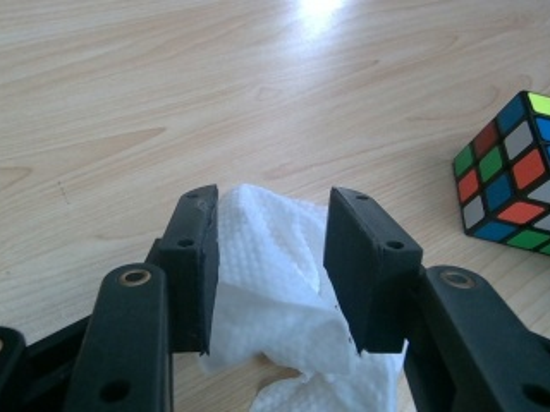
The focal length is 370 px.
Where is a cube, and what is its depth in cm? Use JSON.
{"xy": [528, 167], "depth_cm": 16.9}
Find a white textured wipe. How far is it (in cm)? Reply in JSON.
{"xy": [277, 315], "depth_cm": 14.1}
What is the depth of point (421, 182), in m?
0.219
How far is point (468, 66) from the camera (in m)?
0.297
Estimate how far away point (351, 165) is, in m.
0.218
